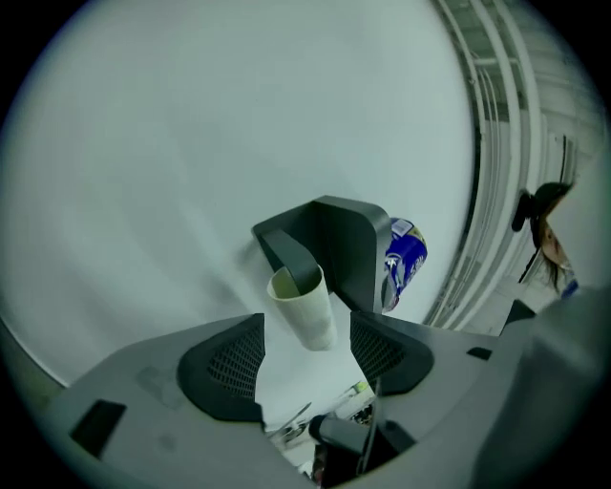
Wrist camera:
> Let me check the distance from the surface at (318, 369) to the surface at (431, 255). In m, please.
0.632 m.
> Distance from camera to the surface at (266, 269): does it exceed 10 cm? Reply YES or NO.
YES.
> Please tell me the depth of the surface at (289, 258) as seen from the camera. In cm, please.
10.2 cm.
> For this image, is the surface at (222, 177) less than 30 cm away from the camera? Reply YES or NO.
YES.
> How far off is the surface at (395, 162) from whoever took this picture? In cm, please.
21.2 cm.
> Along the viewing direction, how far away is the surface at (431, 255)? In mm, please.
506 mm.
